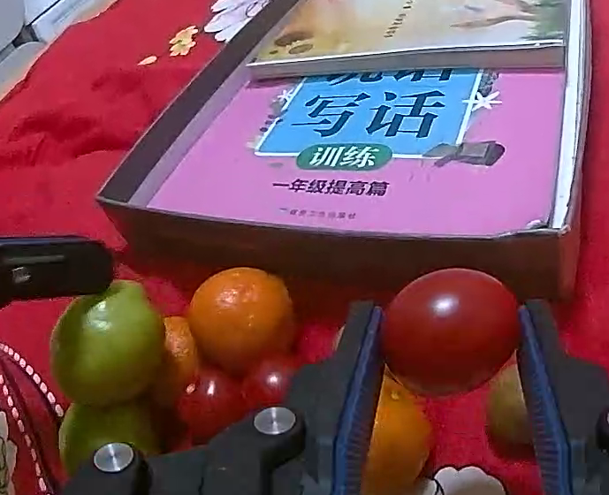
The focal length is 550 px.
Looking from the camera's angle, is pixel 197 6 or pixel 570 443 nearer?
pixel 570 443

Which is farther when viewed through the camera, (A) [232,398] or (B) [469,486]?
(A) [232,398]

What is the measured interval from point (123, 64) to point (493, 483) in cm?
43.3

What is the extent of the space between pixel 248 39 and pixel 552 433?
345 mm

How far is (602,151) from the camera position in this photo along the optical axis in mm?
209

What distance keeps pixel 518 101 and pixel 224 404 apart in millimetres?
200

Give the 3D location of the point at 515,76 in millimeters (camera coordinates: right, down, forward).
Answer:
(112, -93, 267)

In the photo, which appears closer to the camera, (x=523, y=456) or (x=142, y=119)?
(x=523, y=456)

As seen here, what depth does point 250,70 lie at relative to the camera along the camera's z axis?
35.2 cm

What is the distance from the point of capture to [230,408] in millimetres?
192

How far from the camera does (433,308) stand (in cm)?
10.9

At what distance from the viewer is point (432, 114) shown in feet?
0.879

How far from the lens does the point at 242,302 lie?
200 mm

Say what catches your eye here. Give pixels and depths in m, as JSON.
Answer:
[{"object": "red tomato", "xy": [452, 330], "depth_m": 0.106}]

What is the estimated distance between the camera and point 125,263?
275mm

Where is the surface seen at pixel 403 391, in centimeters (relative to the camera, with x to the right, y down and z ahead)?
(2.9, 4.5, 16.4)

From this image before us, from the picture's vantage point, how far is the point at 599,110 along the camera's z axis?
22.5 cm

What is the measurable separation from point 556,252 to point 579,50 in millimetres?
164
